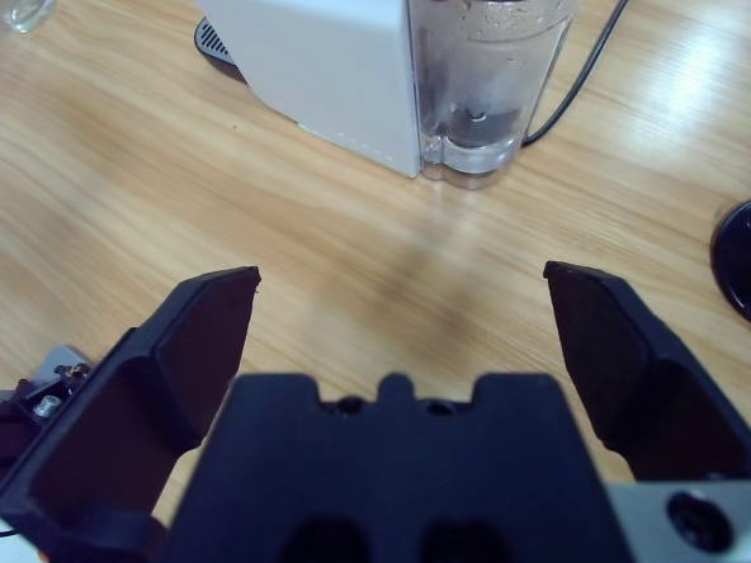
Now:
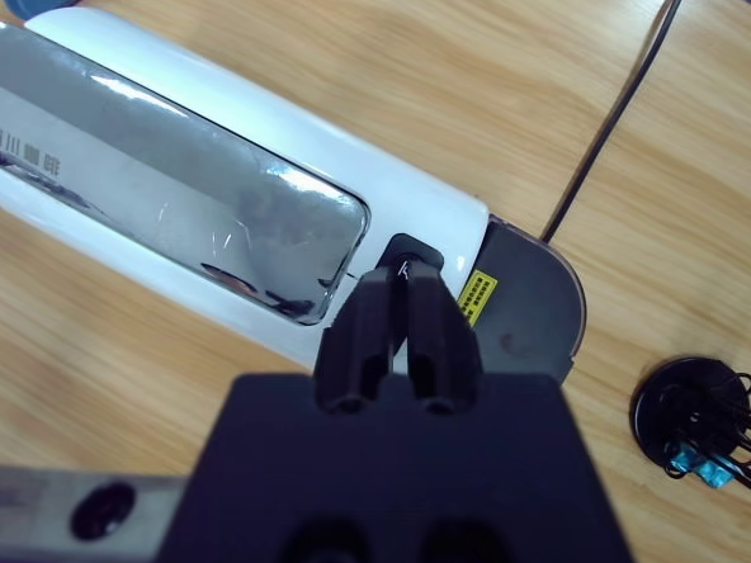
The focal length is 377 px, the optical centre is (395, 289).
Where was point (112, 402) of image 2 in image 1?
[110, 252]
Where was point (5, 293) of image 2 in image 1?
[45, 153]
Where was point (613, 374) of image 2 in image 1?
[682, 220]
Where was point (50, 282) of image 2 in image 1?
[89, 140]
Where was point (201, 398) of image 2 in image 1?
[203, 247]
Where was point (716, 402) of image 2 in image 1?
out of view
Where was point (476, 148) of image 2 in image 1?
hidden
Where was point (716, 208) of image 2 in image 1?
out of view
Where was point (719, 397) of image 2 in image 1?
out of view
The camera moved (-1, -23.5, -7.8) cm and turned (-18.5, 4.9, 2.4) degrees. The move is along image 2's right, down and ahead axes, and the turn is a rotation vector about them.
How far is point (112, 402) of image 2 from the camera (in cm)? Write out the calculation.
In image 1: (110, 252)
Lens distortion: small
Corrected for the turn = (110, 252) rotated by (18.5, -4.9, -2.4) degrees = (22, 127)
Disparity in y = 127 - 402 = -275 px
Pixels from centre = 127 - 289 = -162 px
Depth = (focal length × move down - pixels from centre × move ahead) / disparity = (377 × (-23.5) - (-162) × (-7.8)) / (-275) = (-8859.5 - 1263.6) / (-275) = -10123.1 / (-275) = 36.8 cm
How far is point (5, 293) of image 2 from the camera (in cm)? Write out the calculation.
In image 1: (45, 153)
Lens distortion: too large to triangulate
Depth ≈ 36.0 cm
